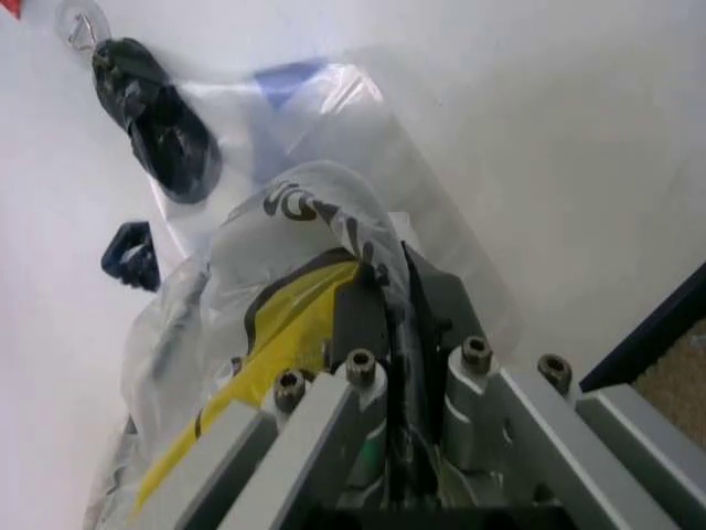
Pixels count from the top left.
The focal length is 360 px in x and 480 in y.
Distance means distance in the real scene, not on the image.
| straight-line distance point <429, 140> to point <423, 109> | 0.023 metres |
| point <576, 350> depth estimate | 0.444 metres |
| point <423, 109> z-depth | 0.330 metres |
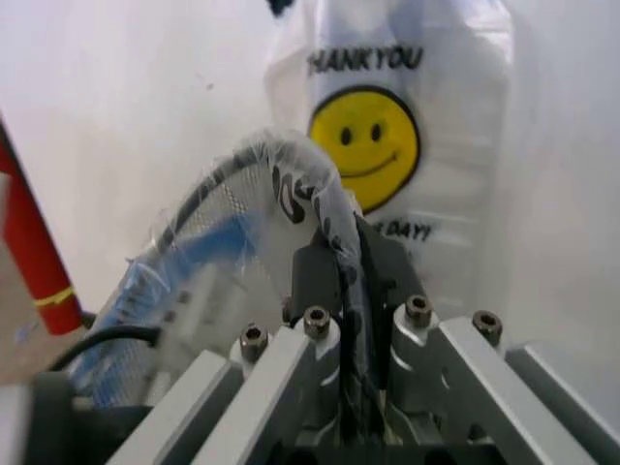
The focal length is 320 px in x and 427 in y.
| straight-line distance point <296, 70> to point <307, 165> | 0.272 metres |
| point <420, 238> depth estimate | 0.407 metres |
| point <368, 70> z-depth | 0.345 metres |
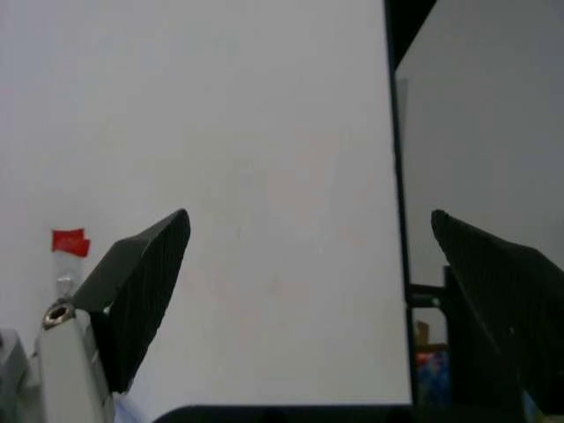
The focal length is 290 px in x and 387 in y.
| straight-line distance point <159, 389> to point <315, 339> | 0.232 metres |
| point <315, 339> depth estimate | 0.422 metres |
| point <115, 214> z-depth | 0.437 metres |
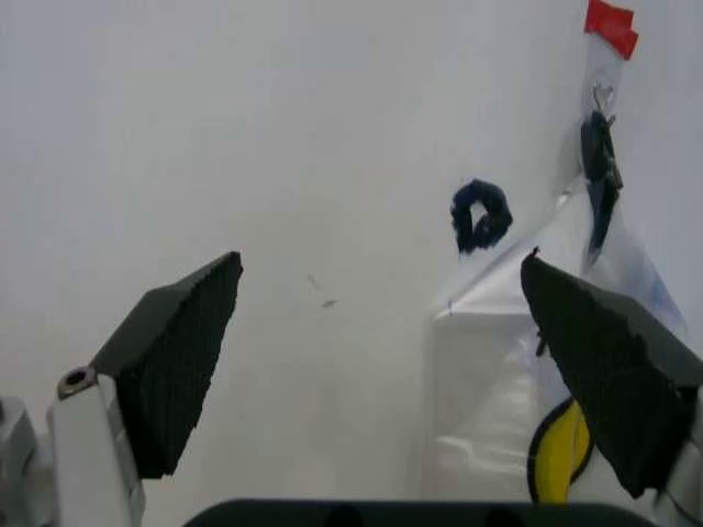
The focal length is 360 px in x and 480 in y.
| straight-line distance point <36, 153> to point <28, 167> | 0.010 metres |
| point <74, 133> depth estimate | 0.264 metres |
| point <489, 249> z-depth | 0.347 metres |
